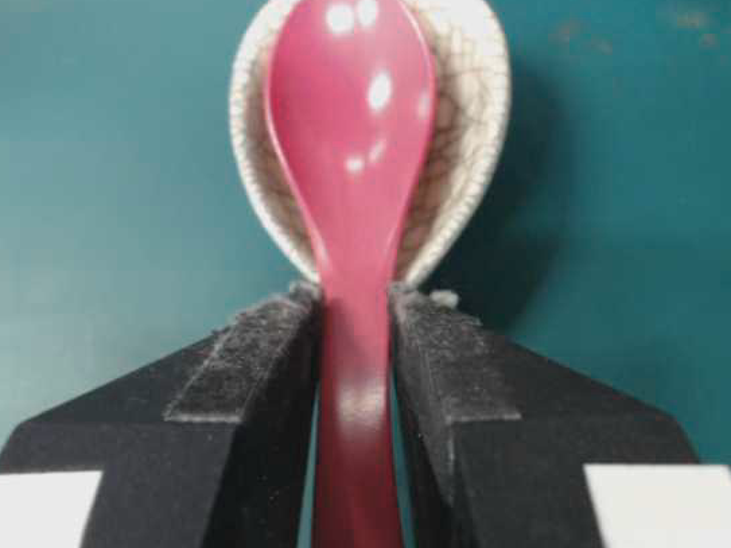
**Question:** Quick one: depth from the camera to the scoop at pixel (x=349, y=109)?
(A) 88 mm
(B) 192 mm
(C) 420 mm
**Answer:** B

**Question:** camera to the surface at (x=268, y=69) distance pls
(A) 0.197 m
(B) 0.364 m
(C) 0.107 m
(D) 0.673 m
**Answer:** A

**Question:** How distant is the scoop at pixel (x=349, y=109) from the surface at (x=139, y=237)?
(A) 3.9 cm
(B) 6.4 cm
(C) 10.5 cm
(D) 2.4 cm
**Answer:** B

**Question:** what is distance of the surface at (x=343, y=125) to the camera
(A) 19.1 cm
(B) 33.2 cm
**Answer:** A

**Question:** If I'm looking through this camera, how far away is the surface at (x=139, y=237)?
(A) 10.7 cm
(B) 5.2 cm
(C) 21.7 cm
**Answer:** C

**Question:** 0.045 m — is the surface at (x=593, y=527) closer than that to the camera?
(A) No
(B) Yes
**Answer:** A

